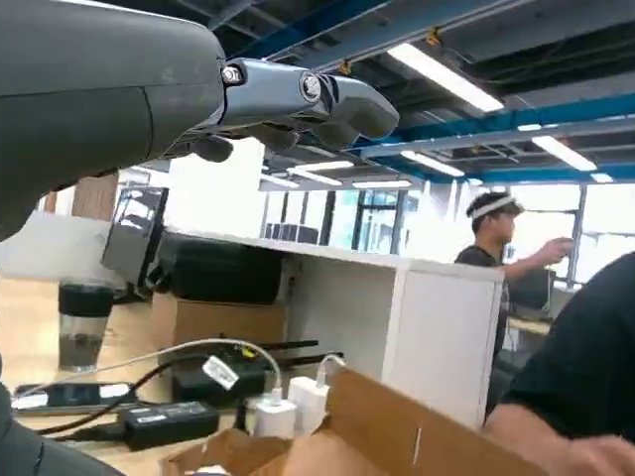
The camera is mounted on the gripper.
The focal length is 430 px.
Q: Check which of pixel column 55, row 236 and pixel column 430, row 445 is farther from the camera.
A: pixel column 55, row 236
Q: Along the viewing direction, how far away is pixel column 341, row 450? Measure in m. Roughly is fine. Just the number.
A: 0.35
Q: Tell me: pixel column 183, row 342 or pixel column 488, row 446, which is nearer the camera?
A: pixel column 488, row 446
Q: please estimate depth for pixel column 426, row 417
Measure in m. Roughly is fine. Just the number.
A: 0.30
